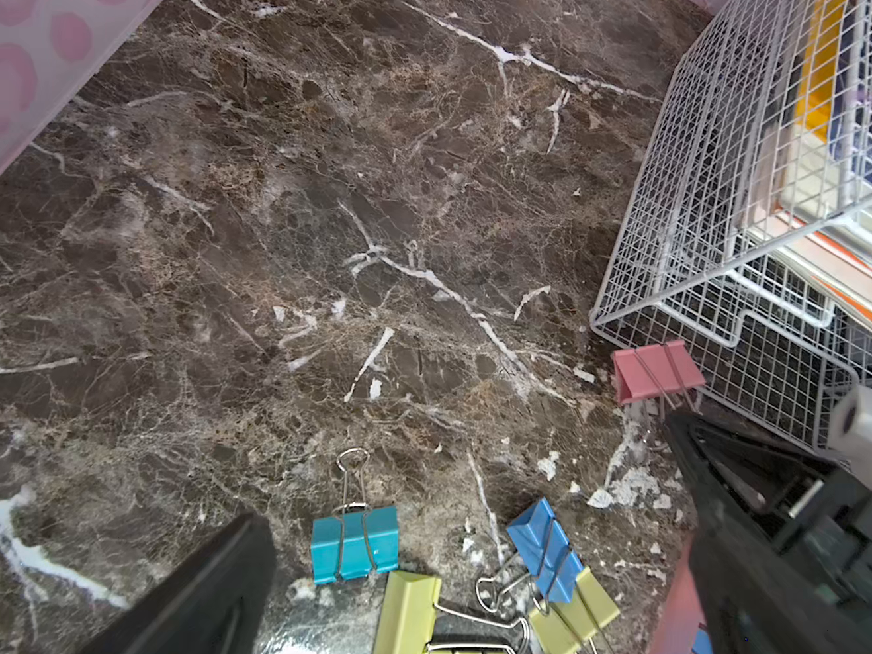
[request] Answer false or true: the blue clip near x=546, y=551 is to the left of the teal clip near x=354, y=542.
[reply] false
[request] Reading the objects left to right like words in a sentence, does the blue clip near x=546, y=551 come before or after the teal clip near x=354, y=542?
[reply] after
